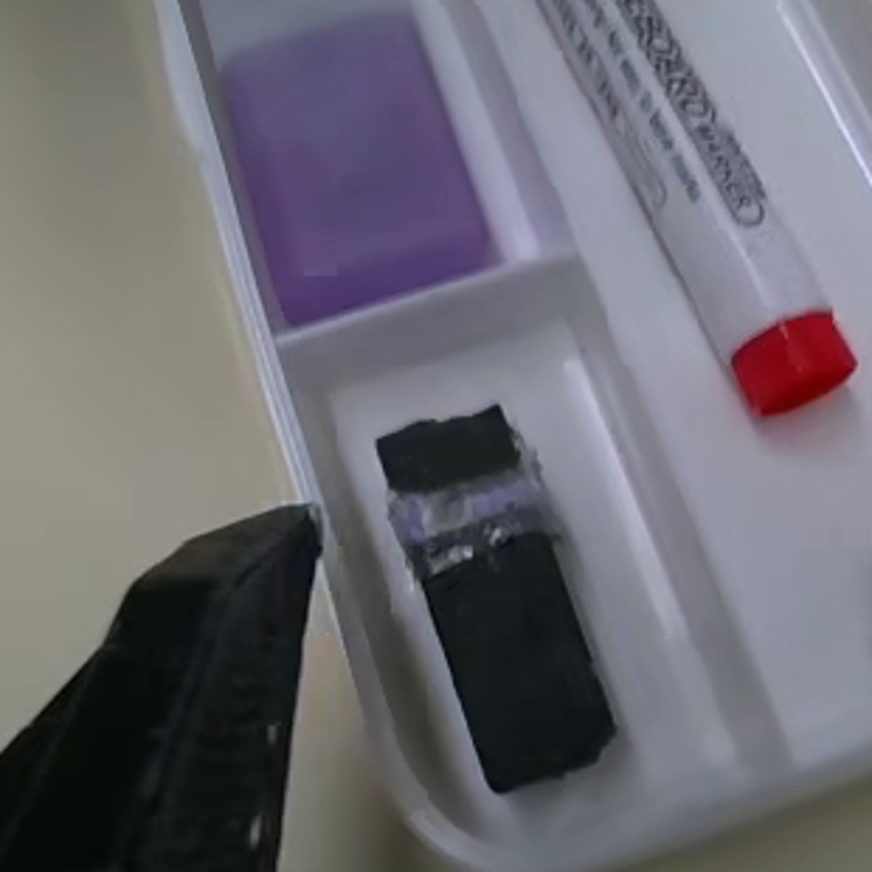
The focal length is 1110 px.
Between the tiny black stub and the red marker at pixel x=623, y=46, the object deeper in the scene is the red marker.
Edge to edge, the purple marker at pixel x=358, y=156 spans three centimetres.
